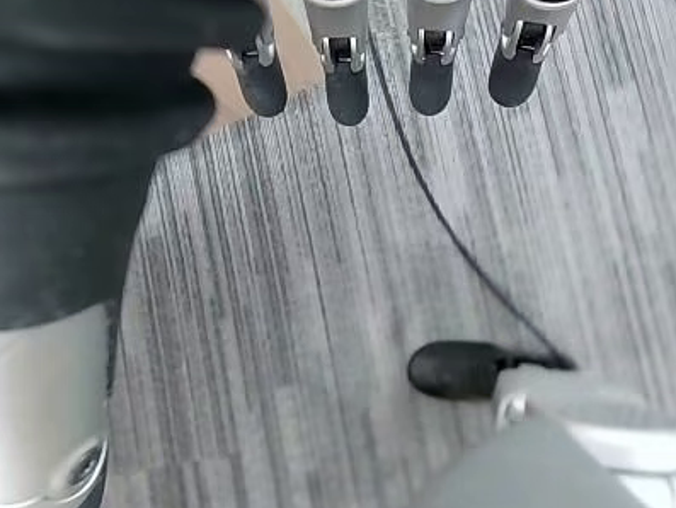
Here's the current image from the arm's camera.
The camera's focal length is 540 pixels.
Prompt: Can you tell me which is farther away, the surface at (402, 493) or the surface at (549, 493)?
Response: The surface at (402, 493), I'd say.

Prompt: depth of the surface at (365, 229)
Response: Looks like 25.5 in.

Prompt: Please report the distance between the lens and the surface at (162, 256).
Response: Depth: 27.3 in.

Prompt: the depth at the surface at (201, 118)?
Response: Its depth is about 2.8 in.

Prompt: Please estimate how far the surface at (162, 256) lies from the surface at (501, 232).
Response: Approximately 16.6 in.

